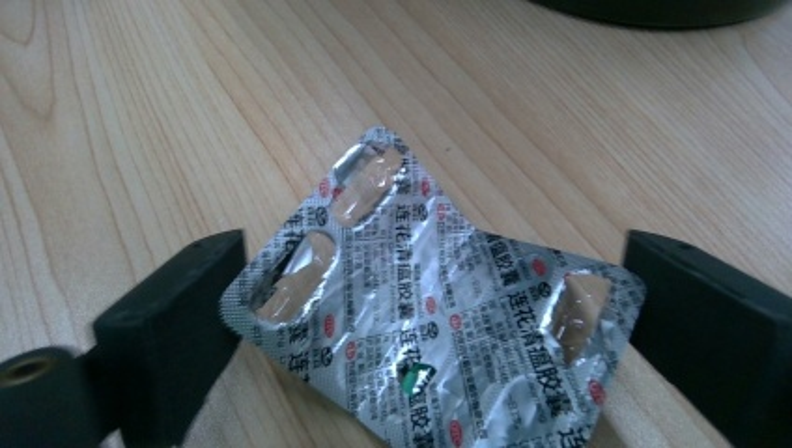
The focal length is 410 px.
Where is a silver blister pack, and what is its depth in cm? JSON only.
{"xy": [452, 327], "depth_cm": 9.7}
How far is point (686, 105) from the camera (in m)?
0.14
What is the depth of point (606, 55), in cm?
15.0
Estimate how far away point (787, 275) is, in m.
0.11
